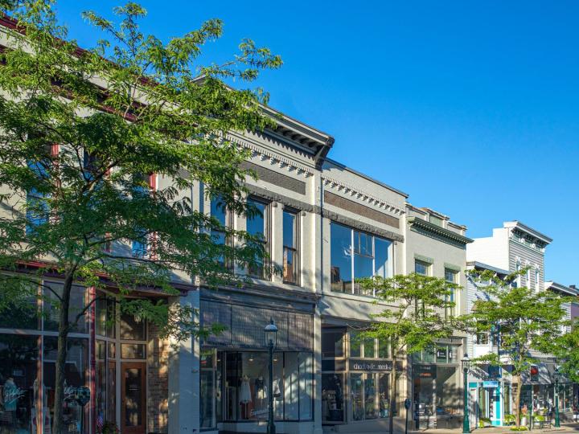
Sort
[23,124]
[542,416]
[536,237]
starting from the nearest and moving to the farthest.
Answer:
1. [23,124]
2. [542,416]
3. [536,237]

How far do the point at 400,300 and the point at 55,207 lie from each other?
27.2 m

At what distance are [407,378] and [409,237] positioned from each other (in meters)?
6.92

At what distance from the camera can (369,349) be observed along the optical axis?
39.9 metres

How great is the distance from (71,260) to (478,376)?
3838 cm

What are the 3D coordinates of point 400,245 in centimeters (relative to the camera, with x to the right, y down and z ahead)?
(540, 139, 4287)

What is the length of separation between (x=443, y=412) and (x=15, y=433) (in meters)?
28.2

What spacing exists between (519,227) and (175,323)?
4413 cm

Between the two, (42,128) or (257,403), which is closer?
(42,128)

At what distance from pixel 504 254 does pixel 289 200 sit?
28678mm

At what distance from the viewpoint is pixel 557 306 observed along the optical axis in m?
47.9

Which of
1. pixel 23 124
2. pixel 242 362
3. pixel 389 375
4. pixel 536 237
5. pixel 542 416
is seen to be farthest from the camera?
pixel 536 237

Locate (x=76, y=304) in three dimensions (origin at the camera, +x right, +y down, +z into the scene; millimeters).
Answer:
(-5818, 2387, 24075)

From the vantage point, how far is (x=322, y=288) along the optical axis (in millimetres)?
36491

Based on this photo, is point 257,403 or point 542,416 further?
point 542,416

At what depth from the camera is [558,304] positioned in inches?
1882

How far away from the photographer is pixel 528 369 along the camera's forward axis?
57199mm

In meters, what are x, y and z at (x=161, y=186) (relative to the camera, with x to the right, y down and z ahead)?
(-3.96, -0.93, 27.15)

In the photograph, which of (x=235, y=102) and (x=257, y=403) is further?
(x=257, y=403)

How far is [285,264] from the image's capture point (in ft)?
114

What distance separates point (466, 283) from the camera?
162 ft

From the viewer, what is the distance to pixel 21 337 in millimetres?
22614

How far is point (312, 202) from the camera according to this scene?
119 feet
